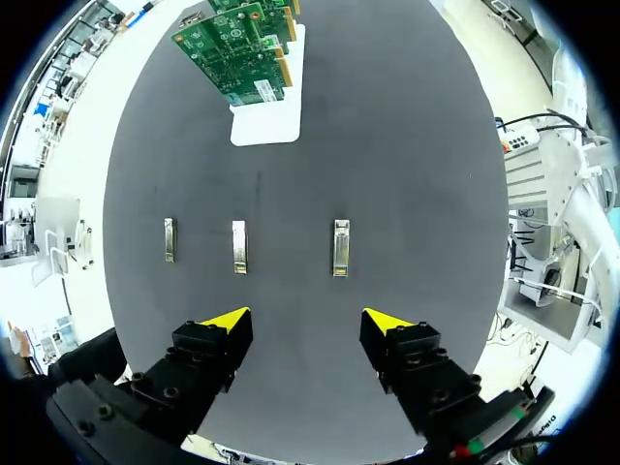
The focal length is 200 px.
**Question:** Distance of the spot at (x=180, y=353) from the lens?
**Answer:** 2.4 in or so.

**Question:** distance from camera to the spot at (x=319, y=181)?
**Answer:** It's roughly 8.1 in from the lens.

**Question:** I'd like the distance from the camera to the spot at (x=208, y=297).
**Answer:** The camera is 8.7 in from the spot at (x=208, y=297).

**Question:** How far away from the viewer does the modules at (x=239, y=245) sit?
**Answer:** Its depth is about 8.3 in.

